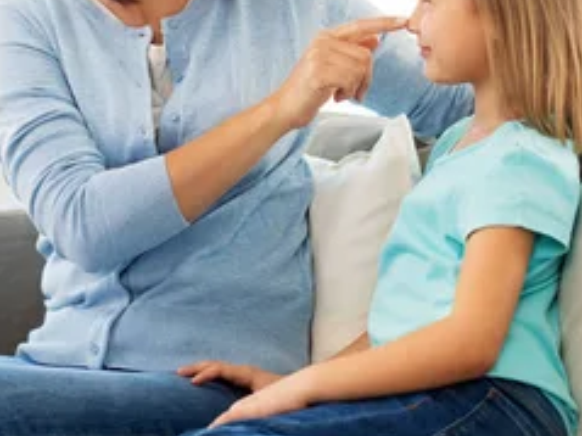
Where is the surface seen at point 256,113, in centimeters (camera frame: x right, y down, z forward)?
(-3, -10, 197)

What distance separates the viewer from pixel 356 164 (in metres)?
2.18

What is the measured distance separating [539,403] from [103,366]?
18.2 inches

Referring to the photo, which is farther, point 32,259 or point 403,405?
point 32,259

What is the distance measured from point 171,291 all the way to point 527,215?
0.41 m

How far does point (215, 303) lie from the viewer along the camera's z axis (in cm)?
206

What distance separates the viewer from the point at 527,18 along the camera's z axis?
1.93 meters

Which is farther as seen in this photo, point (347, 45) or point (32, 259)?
point (32, 259)

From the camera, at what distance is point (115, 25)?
2.14 metres

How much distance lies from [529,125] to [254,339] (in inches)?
14.1

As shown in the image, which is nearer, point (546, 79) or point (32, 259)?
point (546, 79)

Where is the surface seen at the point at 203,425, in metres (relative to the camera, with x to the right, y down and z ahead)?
(-0.08, 0.20, 1.91)

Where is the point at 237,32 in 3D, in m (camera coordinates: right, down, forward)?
(-0.06, -0.20, 2.16)

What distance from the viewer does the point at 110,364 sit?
204cm

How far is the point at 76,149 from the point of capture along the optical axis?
80.8 inches

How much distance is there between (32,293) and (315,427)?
77 cm

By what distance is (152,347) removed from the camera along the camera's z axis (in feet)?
6.66

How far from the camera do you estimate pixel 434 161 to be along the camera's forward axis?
2027 millimetres

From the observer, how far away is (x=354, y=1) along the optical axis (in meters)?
2.30

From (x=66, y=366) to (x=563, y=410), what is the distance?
518 mm

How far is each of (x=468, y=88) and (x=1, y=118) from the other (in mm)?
525
